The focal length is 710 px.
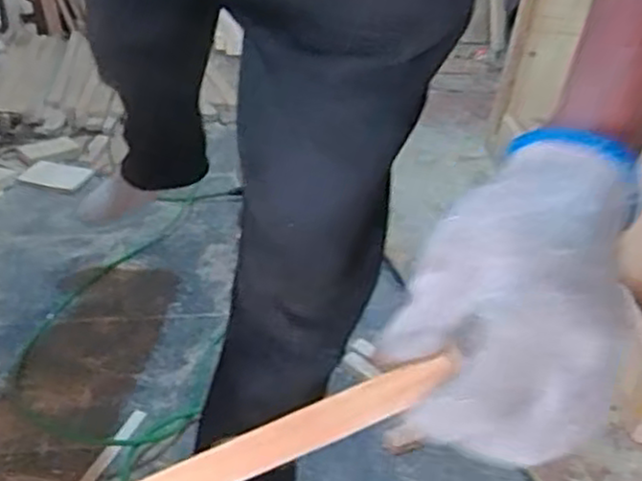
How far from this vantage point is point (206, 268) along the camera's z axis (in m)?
1.382

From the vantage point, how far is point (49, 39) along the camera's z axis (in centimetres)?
236.0

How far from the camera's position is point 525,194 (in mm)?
328

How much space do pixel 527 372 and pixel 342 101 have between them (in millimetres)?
298

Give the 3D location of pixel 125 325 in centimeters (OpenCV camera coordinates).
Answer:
(-34.3, 14.7, 119.1)

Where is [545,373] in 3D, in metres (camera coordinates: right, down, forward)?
(0.085, 0.052, 0.293)

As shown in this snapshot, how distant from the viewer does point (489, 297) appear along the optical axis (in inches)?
12.17

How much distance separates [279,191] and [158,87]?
0.406m

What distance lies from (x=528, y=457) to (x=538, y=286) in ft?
0.223

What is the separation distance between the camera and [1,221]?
1.408 metres

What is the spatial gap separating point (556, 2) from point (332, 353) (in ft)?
5.019

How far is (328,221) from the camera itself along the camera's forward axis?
562mm

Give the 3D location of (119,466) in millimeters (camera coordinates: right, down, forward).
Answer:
(-276, 307, 926)

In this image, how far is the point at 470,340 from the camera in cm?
30.7

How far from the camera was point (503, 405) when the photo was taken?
0.963 feet

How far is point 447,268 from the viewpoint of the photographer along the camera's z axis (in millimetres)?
323
